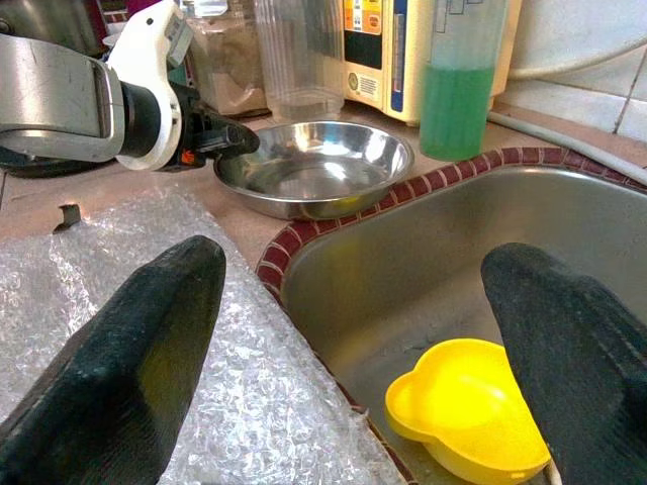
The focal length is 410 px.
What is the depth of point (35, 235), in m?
0.286
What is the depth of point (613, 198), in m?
0.349
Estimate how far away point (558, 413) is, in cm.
7.2
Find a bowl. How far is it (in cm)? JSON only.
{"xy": [315, 171], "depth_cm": 37.5}
